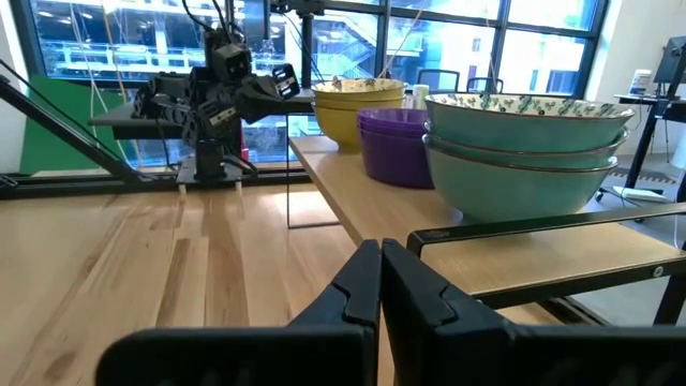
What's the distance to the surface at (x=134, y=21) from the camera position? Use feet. roughly 9.1 ft
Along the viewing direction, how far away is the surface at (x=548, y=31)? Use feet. roughly 12.7 ft
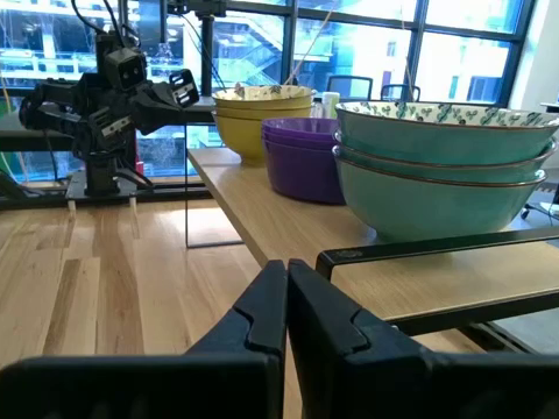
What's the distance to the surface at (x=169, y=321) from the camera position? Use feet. roughly 1.3 ft
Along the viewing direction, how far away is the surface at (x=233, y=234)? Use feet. roughly 2.0 ft
